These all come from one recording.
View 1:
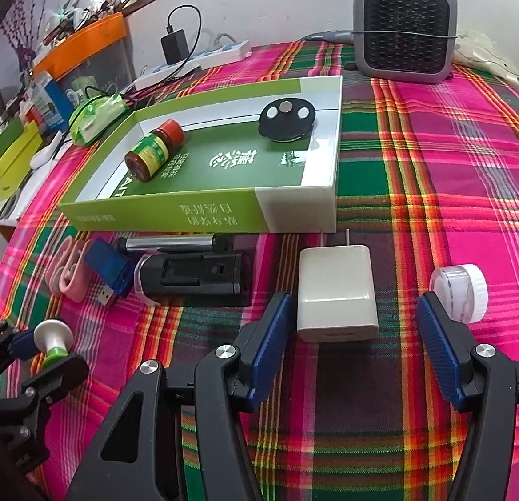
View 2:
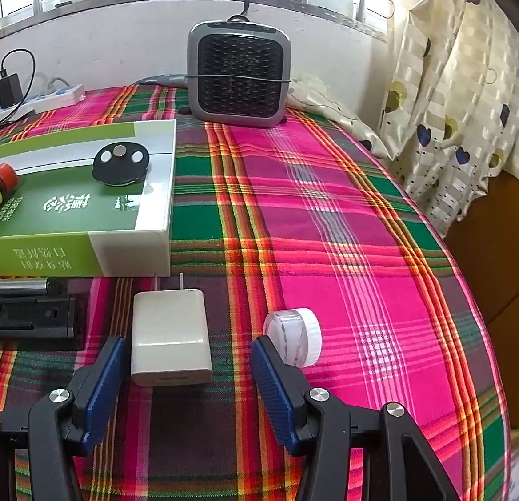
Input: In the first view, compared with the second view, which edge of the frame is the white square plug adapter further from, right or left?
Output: Left
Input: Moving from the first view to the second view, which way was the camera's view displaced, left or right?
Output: Right
